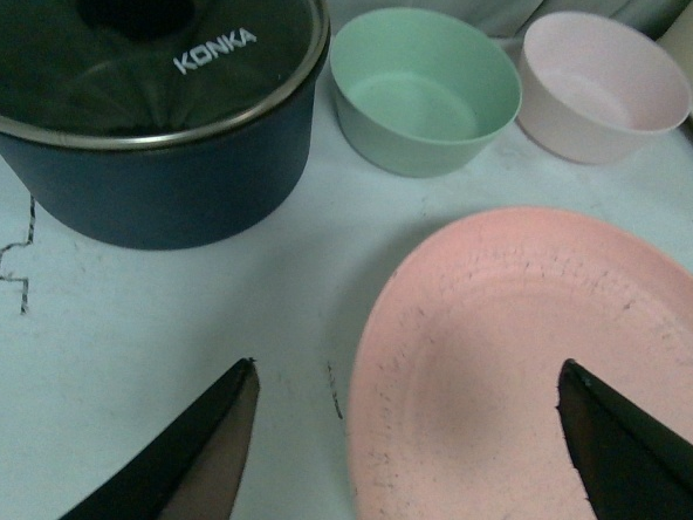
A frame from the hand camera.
(1) Tell me if the pink plate at (x=509, y=327) is beyond 4 inches from the camera. Return a boolean.
Solution: True
(2) Tell me if pixel (x=623, y=476) is beyond 1.4 inches from the camera. Return a boolean.
Solution: True
(3) Tell me if pixel (x=575, y=336) is beyond 7 inches from the camera. Return a boolean.
Solution: True
(4) Tell me if pixel (x=292, y=307) is beyond 4 inches from the camera. Return a boolean.
Solution: True
(5) Tell me if pixel (x=43, y=440) is beyond 10 inches from the camera. Return a boolean.
Solution: False
(6) Tell me if pixel (x=502, y=494) is beyond 13 inches from the camera. Return a boolean.
Solution: False
(7) From the camera, how far is pixel (x=259, y=350)?
Solution: 8.9 inches
(8) how far away is pixel (x=34, y=214) from the camera in this shot
Solution: 9.7 inches
